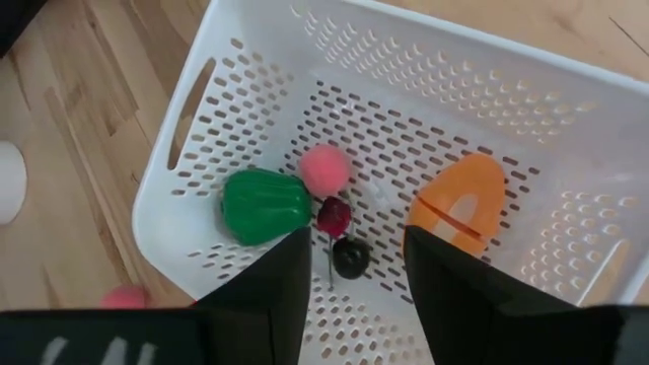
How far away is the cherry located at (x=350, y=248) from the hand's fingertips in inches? 3.8 inches.
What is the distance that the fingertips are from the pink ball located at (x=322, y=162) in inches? 3.7 inches.
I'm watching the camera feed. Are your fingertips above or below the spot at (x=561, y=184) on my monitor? Below.
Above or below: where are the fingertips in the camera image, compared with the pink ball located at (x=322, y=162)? Below.
